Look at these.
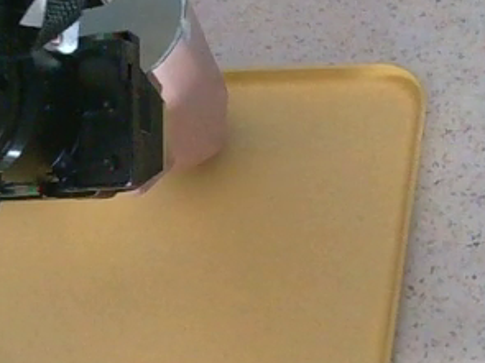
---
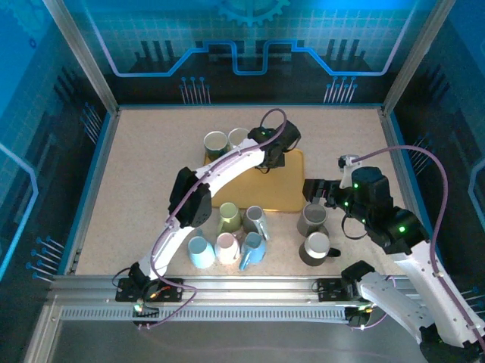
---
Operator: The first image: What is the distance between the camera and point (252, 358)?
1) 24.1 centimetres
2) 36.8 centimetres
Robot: 2
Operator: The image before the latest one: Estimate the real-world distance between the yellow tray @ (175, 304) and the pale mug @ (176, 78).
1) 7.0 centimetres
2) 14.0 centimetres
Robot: 2
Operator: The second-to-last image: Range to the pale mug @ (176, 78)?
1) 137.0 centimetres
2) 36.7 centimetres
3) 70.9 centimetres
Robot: 2
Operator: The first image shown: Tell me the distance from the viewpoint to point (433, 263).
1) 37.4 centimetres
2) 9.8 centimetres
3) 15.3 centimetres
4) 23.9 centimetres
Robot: 1
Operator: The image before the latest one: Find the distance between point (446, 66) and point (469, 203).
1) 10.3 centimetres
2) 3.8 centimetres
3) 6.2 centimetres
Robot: 1
